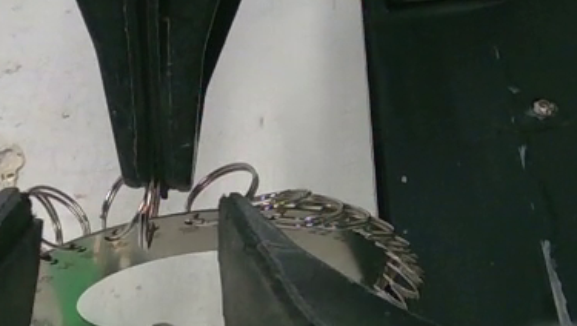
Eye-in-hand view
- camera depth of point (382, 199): 33.7 centimeters
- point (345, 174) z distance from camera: 34.4 centimeters
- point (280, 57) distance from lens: 39.6 centimeters
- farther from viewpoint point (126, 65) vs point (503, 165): point (503, 165)
